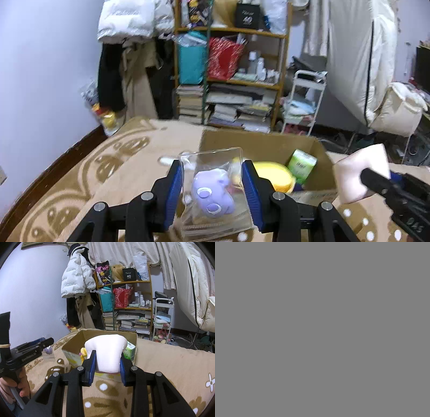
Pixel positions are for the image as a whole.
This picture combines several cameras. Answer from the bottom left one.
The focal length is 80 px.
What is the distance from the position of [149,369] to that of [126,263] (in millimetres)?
1184

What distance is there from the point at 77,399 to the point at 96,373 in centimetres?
23.6

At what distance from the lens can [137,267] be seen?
2.253 ft

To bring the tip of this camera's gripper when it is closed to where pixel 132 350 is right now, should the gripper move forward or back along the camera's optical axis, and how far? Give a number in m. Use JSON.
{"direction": "forward", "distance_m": 0.144}

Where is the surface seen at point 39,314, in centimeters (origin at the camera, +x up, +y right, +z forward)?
(24.1, -99.8, 90.0)

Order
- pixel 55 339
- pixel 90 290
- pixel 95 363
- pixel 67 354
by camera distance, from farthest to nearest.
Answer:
pixel 55 339
pixel 90 290
pixel 67 354
pixel 95 363

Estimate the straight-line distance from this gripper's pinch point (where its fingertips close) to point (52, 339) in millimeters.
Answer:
153

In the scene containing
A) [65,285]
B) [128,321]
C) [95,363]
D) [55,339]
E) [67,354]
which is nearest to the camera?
[95,363]

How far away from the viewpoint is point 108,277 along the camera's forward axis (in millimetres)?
920

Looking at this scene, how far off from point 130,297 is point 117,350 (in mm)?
1036

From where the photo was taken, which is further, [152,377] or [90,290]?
[90,290]

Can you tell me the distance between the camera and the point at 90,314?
1.229 meters

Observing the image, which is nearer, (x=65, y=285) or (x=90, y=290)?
(x=65, y=285)

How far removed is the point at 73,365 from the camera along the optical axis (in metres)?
0.290

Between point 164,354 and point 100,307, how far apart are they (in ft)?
3.372

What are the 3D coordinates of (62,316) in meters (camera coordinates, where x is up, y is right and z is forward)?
(0.245, -0.726, 1.207)

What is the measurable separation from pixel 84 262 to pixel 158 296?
1.007m

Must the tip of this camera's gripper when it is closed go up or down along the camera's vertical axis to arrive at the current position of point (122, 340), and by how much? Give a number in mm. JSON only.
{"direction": "up", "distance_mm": 24}

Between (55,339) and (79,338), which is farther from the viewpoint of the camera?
(55,339)

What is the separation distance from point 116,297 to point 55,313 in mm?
963

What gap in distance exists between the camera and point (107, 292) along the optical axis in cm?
94.7

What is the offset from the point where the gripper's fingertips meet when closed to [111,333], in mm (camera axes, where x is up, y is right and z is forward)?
(30, 16, 199)

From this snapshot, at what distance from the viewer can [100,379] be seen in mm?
266

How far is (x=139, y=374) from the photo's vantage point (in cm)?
6.6

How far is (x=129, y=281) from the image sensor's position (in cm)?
80.7

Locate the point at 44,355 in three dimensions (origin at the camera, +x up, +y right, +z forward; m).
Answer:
(-0.070, -0.182, 0.182)

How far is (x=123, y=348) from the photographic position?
11.4 cm
